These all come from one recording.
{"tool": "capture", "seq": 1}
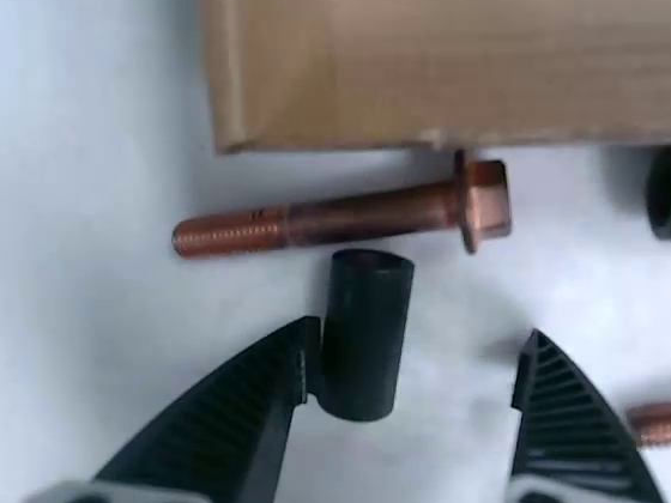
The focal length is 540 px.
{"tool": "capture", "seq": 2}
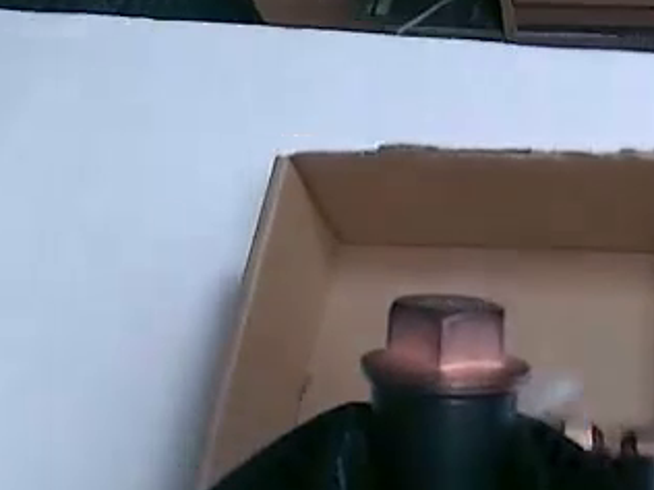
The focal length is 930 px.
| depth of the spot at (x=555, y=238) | 304 mm |
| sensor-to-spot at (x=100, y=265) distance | 364 mm |
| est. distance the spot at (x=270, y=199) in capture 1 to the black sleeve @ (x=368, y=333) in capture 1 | 39 mm |
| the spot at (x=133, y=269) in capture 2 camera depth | 359 mm |
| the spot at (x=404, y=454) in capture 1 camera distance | 134 mm |
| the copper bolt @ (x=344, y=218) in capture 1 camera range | 114 mm |
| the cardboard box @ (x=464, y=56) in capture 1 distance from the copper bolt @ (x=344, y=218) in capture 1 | 41 mm |
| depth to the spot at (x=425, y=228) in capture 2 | 316 mm |
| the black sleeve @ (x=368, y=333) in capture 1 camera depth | 120 mm |
